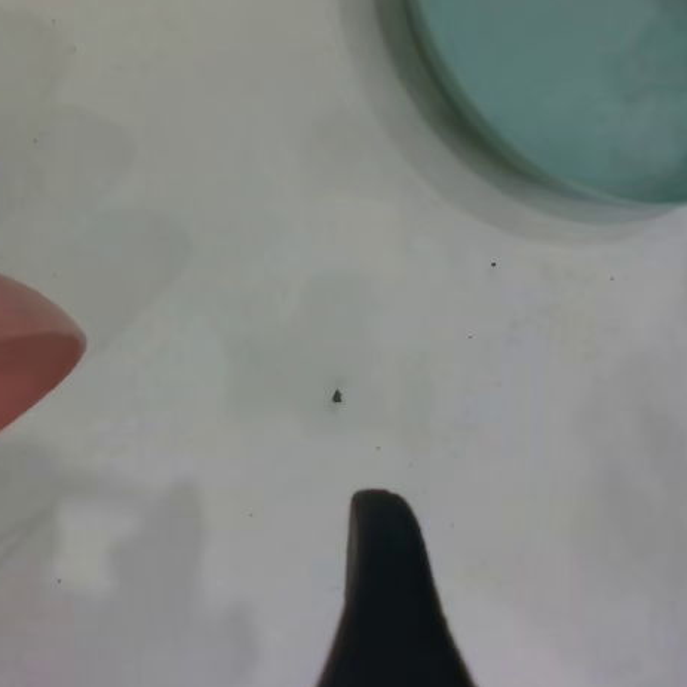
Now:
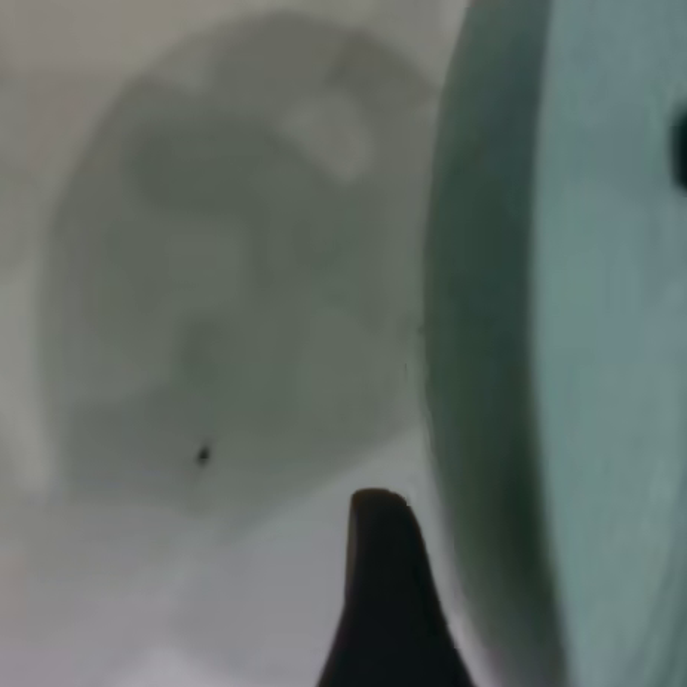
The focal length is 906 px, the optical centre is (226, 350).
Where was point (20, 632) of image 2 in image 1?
[216, 559]
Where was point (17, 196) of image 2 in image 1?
[152, 249]
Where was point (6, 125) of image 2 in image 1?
[135, 200]
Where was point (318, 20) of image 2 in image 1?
[358, 52]
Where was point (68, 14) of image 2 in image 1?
[163, 107]
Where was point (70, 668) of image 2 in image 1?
[258, 581]
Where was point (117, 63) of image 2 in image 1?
[206, 132]
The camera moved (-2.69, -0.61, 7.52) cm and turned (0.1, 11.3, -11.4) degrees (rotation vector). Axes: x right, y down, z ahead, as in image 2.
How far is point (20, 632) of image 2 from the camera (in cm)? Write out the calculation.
Match in image 1: (216, 559)
Lens distortion: small
With the camera's turn undone = (216, 559) rotated by (-0.1, -11.3, 11.4) degrees = (-7, 542)
Disparity in y = 542 - 632 = -90 px
Pixels from centre = 542 - 350 = 192 px
Depth = (focal length * move down - pixels from centre * move ahead) / disparity = (906 * (-0.61) - 192 * 7.52) / (-90) = (-552.66 - 1443.84) / (-90) = -1996.5 / (-90) = 22.2 cm
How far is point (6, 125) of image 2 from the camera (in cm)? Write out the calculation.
Match in image 1: (135, 200)
Lens distortion: small
With the camera's turn undone = (135, 200) rotated by (-0.1, -11.3, 11.4) degrees = (-17, 162)
Disparity in y = 162 - 125 = 37 px
Pixels from centre = 162 - 350 = -188 px
Depth = (focal length * move down - pixels from centre * move ahead) / disparity = (906 * (-0.61) - (-188) * 7.52) / 37 = (-552.66 - (-1413.76)) / 37 = 861.1 / 37 = 23.3 cm
